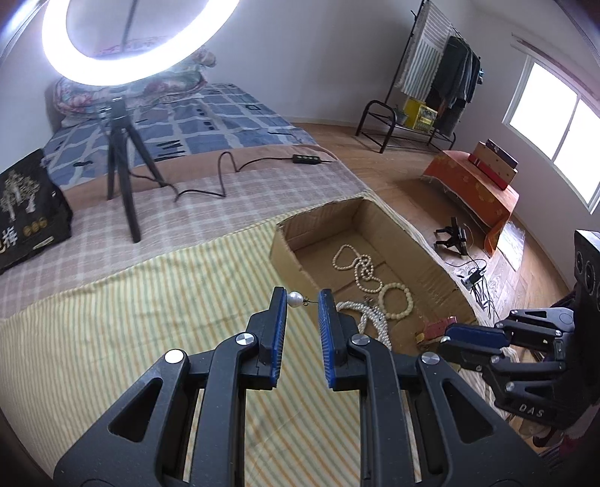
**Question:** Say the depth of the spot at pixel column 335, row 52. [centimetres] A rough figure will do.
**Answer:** 135 centimetres

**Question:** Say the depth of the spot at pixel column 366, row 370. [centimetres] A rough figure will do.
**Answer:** 7 centimetres

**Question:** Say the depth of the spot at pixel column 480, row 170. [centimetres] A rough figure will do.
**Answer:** 133 centimetres

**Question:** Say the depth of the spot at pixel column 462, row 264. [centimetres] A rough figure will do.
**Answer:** 93 centimetres

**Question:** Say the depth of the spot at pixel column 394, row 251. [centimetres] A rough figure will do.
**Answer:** 32 centimetres

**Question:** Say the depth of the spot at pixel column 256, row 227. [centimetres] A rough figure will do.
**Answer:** 33 centimetres

